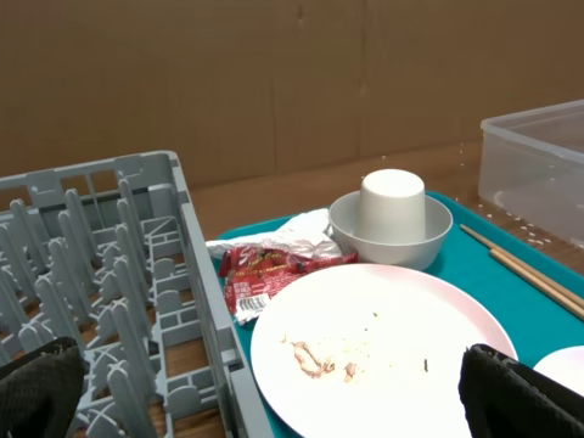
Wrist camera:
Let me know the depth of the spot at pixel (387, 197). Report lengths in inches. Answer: 14.2 in
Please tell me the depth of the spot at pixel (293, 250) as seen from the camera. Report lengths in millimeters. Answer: 374 mm
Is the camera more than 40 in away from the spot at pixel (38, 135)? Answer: no
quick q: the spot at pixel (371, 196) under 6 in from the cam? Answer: no
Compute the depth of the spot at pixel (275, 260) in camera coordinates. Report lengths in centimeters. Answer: 36.4 cm
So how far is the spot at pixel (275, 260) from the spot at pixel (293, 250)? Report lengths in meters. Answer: 0.022 m
